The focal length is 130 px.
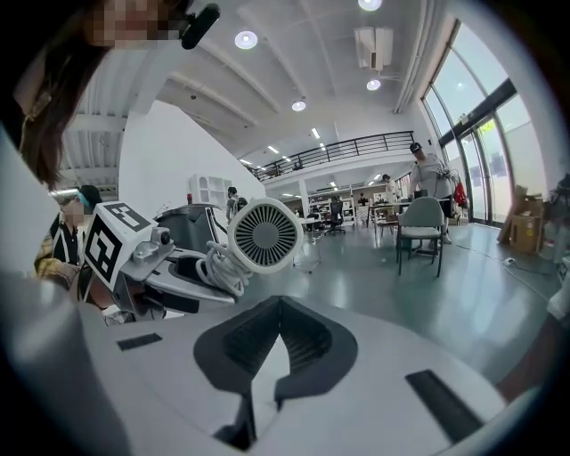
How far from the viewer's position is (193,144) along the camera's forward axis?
226.1cm

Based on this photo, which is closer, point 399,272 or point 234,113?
point 399,272

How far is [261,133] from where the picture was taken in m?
5.94

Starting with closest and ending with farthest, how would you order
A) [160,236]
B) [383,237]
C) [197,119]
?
1. [160,236]
2. [383,237]
3. [197,119]

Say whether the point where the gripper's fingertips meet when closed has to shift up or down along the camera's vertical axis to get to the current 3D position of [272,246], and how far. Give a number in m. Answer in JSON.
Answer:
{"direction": "up", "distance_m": 0.038}

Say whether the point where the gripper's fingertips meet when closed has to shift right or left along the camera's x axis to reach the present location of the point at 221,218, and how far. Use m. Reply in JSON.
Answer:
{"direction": "left", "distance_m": 0.731}

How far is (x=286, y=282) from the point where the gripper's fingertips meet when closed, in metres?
1.56

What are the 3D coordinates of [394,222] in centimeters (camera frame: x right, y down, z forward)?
(181.5, -12.5, 183.6)

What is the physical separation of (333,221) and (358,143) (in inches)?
145.65

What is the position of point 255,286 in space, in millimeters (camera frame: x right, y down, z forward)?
(-344, 693, 1558)

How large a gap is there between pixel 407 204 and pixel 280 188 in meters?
5.55

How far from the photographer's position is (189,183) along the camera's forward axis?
220.1 centimetres

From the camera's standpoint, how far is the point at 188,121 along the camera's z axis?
2094 mm

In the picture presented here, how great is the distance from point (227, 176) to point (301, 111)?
4.94 m

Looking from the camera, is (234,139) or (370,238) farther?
(234,139)

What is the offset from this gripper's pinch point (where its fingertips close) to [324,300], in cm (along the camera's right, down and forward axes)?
(38.0, 58.7, 99.9)

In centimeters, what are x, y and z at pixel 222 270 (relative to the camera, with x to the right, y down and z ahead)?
(-6.5, 4.3, 13.3)

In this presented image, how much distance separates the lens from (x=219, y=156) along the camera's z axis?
2919 millimetres

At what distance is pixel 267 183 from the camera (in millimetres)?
6133

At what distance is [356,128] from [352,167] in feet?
6.72

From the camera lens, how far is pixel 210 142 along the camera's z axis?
268.8 cm

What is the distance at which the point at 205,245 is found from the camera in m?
1.23

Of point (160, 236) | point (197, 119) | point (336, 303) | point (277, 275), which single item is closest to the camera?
point (160, 236)

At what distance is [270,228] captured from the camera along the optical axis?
0.12 metres

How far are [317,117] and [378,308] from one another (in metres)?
7.12

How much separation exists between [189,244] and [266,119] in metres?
6.99
